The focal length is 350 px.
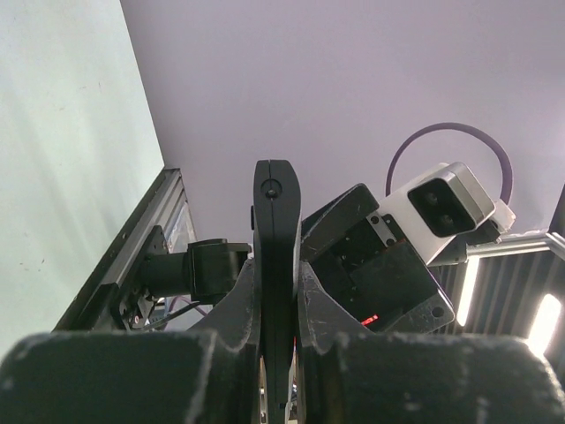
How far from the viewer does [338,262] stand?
0.837ft

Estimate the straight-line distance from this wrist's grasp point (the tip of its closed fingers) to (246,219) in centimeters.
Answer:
68.5

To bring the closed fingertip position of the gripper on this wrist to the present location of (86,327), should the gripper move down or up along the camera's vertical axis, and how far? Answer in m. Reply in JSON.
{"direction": "down", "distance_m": 0.100}

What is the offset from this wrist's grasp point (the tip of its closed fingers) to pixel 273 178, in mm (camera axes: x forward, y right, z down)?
(-49, -2, -28)

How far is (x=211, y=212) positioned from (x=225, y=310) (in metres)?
0.740

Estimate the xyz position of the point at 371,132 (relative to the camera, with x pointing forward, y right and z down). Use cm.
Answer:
(72.9, 18.1, -17.3)

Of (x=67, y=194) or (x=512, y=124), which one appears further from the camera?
(x=512, y=124)

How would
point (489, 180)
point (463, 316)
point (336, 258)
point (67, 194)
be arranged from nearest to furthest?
point (336, 258) → point (67, 194) → point (489, 180) → point (463, 316)

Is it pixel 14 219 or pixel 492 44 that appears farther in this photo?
pixel 492 44

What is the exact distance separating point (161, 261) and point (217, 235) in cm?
35.7

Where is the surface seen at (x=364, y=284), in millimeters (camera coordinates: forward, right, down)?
(251, 57, 51)

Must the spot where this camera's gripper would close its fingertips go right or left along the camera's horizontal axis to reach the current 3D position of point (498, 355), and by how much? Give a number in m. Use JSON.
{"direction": "right", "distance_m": 0.023}

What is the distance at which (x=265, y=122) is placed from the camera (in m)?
0.706

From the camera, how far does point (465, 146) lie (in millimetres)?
755

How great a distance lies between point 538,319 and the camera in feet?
7.577

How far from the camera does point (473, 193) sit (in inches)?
8.70

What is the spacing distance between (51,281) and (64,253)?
0.031 meters

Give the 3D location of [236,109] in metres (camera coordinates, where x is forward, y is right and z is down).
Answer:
(0.688, -0.099, -0.210)

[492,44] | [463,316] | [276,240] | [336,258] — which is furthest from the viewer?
[463,316]

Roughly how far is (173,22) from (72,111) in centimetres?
32.3

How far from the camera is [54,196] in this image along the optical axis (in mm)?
325

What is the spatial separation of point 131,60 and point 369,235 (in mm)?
509

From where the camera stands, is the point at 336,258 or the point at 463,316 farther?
the point at 463,316

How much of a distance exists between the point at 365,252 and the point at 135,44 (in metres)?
0.589

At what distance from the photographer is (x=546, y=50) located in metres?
0.659

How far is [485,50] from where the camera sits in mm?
651

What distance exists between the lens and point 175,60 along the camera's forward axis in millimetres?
633
